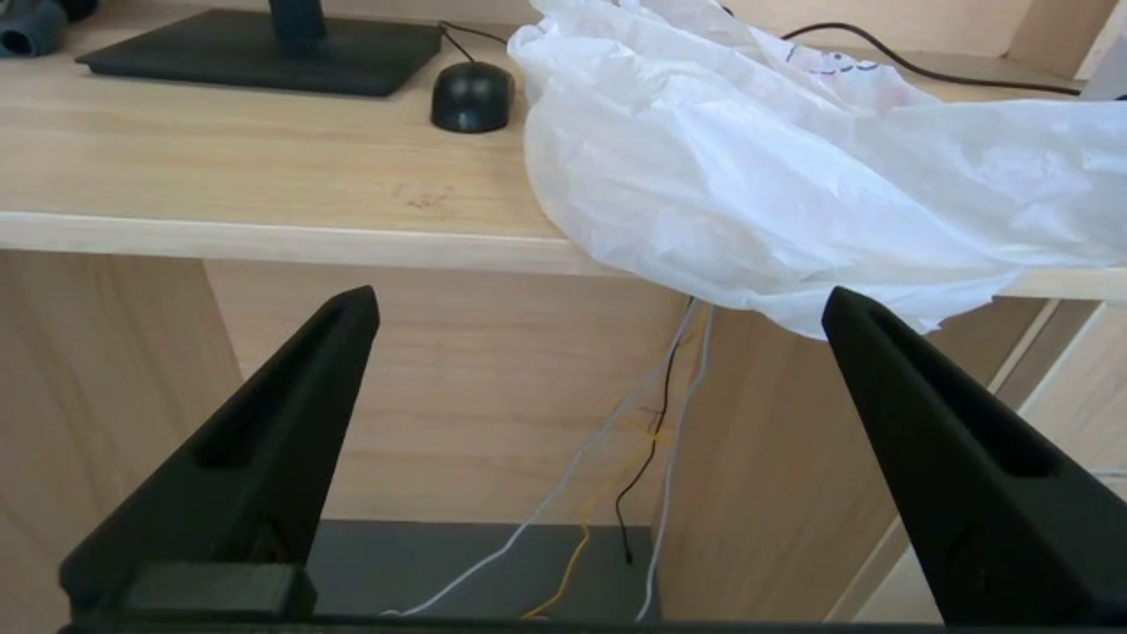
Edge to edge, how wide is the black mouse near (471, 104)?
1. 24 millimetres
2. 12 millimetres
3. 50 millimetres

3. 50 millimetres

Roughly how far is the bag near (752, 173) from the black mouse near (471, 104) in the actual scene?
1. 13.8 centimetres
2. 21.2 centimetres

2. 21.2 centimetres

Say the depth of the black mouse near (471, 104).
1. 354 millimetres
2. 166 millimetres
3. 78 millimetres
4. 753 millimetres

1. 354 millimetres

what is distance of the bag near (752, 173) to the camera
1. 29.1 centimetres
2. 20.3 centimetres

2. 20.3 centimetres

